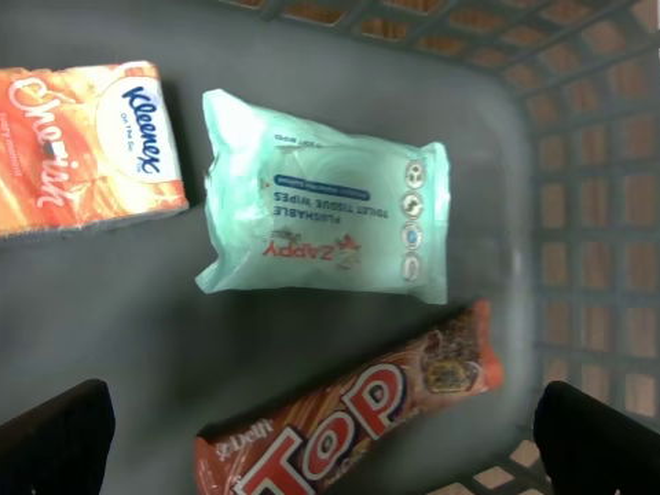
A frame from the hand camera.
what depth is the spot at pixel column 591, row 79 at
Roughly 23.8 cm.
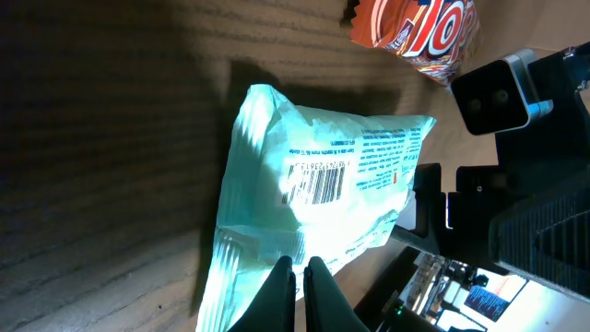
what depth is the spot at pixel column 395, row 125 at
Roughly 14.1 cm.
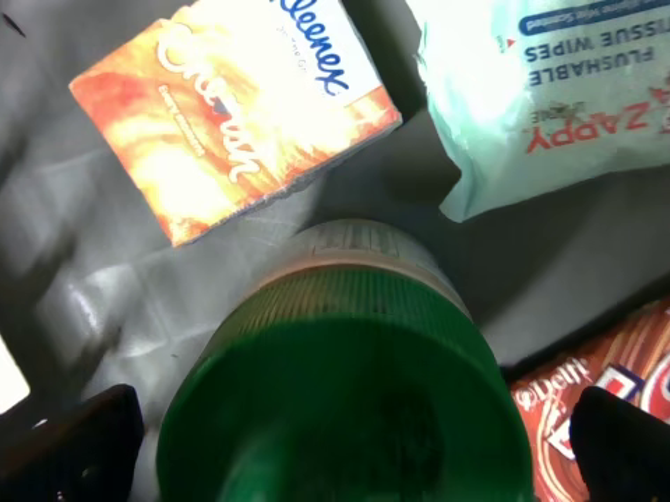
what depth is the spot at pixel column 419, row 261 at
Roughly 11.7 cm.
